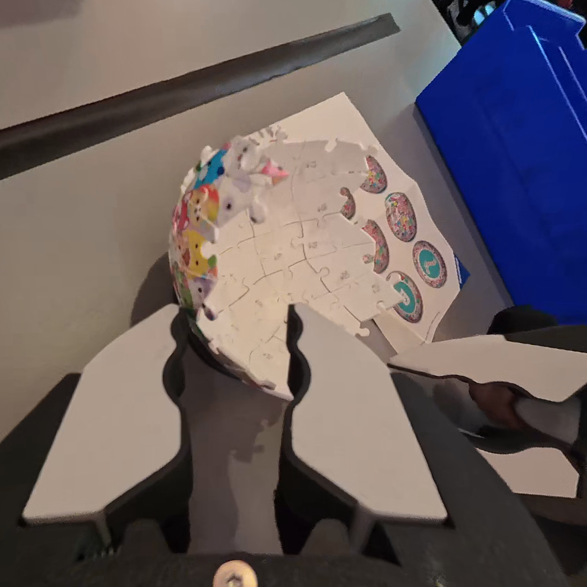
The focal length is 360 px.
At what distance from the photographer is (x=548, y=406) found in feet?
0.72

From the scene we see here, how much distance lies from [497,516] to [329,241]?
0.17 meters

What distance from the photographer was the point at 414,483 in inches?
2.61

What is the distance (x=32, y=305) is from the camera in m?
0.15

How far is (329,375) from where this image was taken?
92 mm

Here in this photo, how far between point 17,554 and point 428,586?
0.06m

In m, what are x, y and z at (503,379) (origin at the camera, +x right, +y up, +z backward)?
(0.103, -0.046, -0.197)

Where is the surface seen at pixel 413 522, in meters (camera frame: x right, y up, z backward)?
(0.020, -0.039, -0.060)

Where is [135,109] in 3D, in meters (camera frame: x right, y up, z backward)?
(-0.098, 0.109, -0.221)

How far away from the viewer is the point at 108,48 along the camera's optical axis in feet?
0.74

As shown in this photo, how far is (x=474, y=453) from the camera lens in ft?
0.25

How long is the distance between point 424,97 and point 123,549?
475 mm

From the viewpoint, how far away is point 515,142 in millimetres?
381

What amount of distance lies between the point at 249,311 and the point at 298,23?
1.009ft

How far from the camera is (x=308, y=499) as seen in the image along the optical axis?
2.67 inches

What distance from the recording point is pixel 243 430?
0.620 ft
